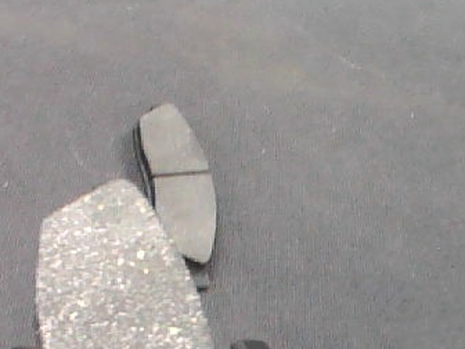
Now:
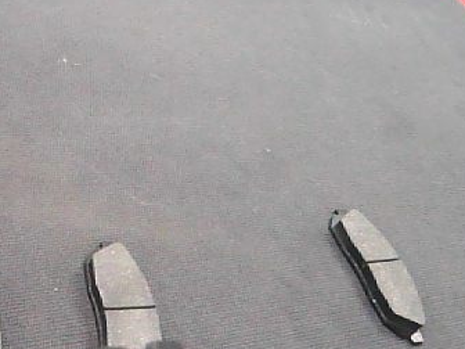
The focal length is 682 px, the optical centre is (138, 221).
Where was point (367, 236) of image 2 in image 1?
out of view
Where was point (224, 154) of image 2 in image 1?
[445, 14]
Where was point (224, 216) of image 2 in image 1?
[445, 81]
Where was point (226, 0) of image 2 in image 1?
out of view
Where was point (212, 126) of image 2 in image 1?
out of view
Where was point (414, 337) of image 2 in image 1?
out of view
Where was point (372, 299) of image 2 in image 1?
out of view
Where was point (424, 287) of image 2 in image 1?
out of view
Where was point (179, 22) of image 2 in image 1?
out of view
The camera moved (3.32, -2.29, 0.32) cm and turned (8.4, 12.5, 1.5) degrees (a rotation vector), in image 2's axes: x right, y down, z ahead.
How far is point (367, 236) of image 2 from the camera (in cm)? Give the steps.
In image 1: out of view, so can't triangulate
Depth by eye ≈ 49.8 cm
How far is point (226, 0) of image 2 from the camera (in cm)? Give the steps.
In image 1: out of view, so can't triangulate
Depth by eye ≈ 70.0 cm
